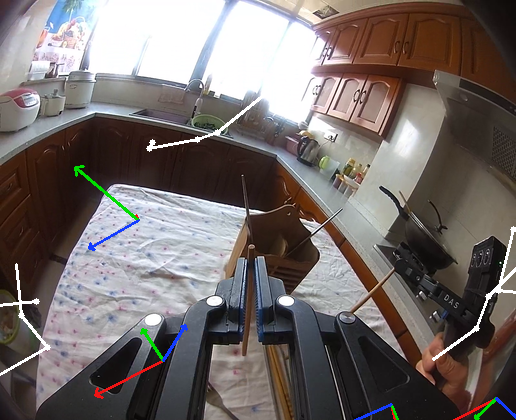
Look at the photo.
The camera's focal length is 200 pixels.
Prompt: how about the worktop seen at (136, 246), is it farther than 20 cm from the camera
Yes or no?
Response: yes

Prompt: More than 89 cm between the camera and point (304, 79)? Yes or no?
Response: yes

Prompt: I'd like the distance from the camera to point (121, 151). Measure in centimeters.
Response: 118.5 cm or so.

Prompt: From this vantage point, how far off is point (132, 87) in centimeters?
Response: Roughly 137.0 cm from the viewpoint.

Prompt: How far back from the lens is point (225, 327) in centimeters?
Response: Depth: 7.0 cm.

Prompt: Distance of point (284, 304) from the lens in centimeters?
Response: Roughly 7.6 cm from the viewpoint.

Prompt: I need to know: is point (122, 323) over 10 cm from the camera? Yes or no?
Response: yes

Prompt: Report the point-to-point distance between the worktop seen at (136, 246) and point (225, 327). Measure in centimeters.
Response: About 38.2 cm.

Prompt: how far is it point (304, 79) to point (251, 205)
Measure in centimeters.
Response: Straight line: 148.3 cm.

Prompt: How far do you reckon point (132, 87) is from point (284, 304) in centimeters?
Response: Straight line: 209.0 cm.

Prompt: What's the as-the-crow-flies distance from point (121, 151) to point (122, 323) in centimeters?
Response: 134.1 cm

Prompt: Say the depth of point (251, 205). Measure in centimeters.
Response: Maybe 164.3 cm.

